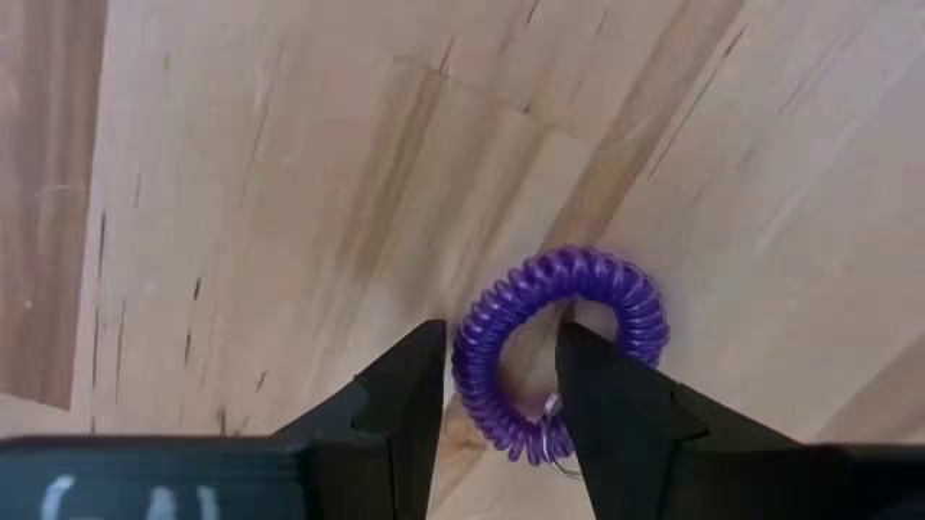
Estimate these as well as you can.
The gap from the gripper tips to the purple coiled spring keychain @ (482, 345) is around 0.015 meters.
